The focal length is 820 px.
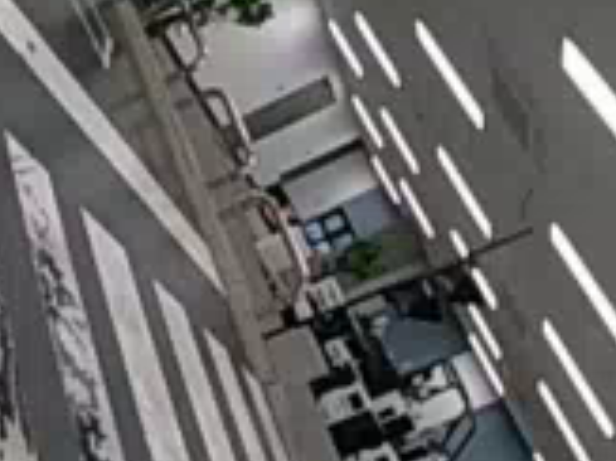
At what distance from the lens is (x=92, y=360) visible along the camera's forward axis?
123.50 inches

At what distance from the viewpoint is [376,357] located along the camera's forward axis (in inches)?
374.16

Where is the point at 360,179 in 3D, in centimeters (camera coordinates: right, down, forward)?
(46.8, -49.9, 826.3)

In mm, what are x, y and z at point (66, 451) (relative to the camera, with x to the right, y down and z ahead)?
(-768, 708, 2529)

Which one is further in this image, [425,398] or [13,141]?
[425,398]

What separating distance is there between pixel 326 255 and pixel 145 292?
3.938 meters

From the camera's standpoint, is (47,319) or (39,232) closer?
(47,319)

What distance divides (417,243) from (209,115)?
7.816 feet

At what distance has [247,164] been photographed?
782.1 centimetres

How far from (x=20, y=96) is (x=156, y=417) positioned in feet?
5.493

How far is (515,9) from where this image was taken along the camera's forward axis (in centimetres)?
535.3

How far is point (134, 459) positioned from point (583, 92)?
3374 millimetres

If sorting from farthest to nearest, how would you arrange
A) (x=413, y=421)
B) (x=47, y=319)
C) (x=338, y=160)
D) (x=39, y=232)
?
1. (x=413, y=421)
2. (x=338, y=160)
3. (x=39, y=232)
4. (x=47, y=319)

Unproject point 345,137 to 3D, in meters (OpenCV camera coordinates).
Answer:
(0.321, -0.894, 8.138)

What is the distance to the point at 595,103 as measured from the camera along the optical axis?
485.1 centimetres

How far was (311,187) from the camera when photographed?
26.977 ft

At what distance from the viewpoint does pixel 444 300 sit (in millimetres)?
7136

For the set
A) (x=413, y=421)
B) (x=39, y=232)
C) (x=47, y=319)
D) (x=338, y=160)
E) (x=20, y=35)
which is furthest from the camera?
(x=413, y=421)

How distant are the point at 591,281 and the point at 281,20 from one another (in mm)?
3369

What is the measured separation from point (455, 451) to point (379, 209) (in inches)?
134.06

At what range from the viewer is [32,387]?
2.484m

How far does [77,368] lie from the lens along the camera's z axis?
2942 mm

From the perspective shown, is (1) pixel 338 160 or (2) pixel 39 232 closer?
(2) pixel 39 232
